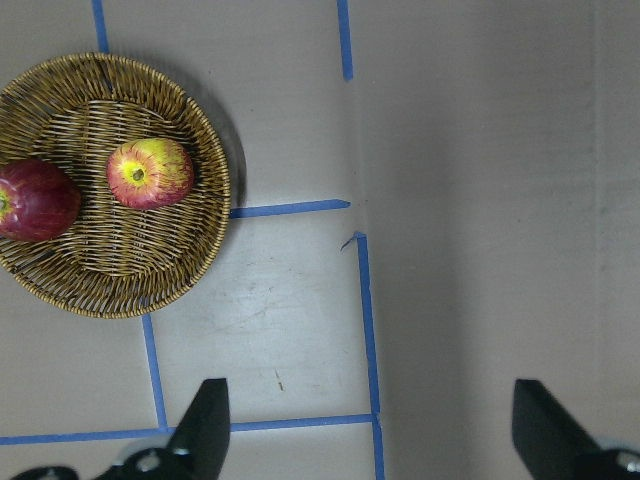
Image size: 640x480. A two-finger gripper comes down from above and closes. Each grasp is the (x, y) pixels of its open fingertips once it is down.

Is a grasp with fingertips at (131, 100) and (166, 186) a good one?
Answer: No

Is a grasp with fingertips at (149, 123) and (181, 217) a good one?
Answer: Yes

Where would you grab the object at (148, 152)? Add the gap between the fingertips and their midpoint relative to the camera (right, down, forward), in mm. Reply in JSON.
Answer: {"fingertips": [[150, 128], [158, 218]], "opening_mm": 83, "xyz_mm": [-155, -63, 428]}

